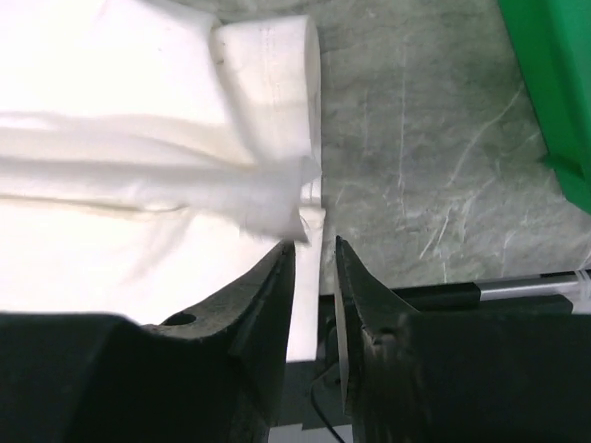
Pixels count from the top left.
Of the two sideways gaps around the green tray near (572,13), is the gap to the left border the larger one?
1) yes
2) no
1
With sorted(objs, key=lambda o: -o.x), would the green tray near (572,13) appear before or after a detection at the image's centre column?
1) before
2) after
1
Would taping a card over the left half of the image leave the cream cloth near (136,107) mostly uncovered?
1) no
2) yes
1
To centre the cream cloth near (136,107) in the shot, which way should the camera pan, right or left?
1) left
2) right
1
